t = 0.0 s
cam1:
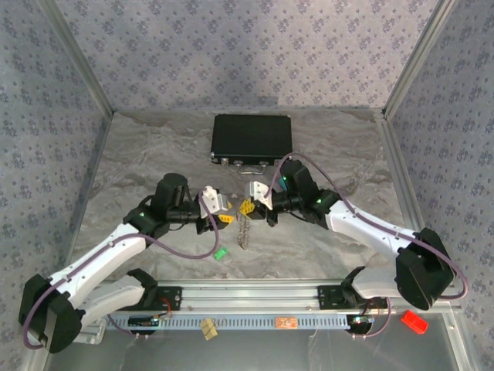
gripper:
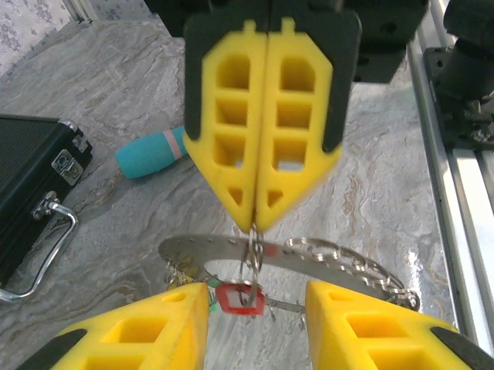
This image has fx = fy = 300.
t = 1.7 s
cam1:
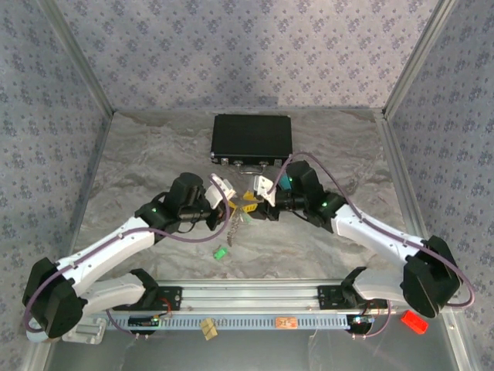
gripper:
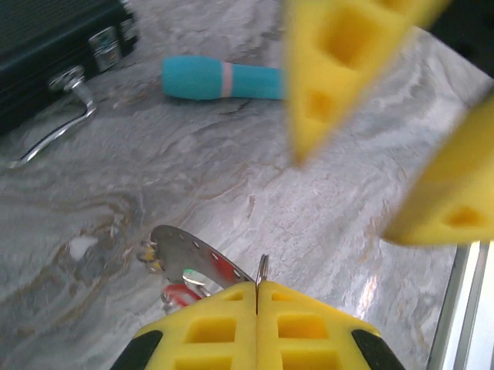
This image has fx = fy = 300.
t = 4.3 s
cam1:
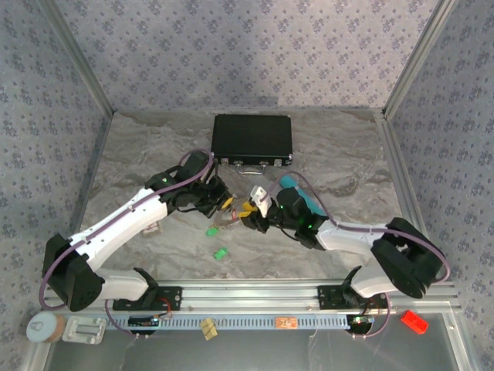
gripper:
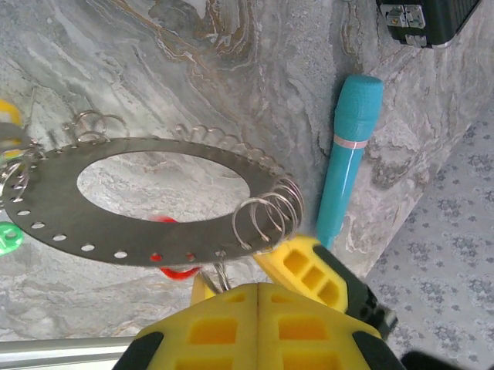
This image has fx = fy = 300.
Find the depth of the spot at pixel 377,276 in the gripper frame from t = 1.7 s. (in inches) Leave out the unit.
10.9
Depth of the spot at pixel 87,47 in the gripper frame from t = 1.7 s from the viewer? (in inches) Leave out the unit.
11.4
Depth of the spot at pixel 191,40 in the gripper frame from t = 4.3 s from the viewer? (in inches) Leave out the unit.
8.3
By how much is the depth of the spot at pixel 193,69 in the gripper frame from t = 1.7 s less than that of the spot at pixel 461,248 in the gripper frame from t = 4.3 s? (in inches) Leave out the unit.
12.3
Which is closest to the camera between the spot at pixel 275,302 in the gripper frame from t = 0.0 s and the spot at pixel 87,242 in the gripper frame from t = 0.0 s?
spot at pixel 275,302 in the gripper frame from t = 0.0 s
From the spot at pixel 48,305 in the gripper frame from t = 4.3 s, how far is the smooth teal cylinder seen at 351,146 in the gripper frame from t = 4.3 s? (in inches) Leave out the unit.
12.4
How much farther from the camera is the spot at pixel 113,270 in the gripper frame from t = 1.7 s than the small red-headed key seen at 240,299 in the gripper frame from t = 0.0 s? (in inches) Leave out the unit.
4.5
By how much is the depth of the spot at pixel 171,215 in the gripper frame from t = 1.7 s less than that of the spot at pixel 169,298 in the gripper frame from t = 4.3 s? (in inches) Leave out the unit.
1.7
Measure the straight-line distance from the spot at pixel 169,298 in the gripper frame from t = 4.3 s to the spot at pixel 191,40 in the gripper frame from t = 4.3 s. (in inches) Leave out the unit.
9.7
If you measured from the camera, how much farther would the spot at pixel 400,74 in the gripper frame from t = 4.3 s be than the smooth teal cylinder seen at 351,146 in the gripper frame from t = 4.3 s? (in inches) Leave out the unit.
2.1
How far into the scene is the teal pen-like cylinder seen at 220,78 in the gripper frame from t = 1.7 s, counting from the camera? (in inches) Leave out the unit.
12.2
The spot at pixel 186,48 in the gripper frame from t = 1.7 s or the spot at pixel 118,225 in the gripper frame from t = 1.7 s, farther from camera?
spot at pixel 186,48 in the gripper frame from t = 1.7 s
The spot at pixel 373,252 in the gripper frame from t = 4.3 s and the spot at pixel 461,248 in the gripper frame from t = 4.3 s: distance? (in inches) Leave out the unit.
7.6
